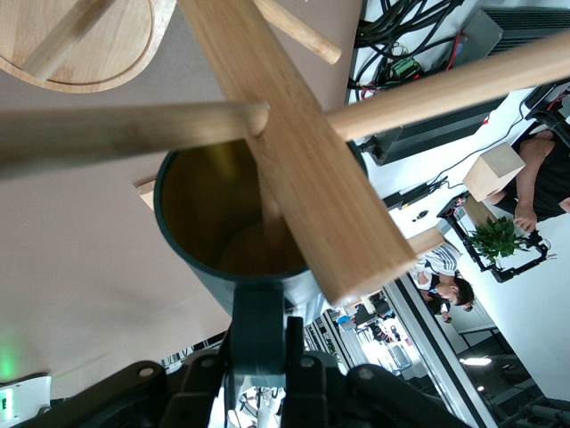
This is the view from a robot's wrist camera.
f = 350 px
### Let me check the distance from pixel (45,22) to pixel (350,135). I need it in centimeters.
approx. 28.1 centimeters

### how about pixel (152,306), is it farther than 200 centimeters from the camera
no

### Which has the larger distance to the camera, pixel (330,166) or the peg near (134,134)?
pixel (330,166)

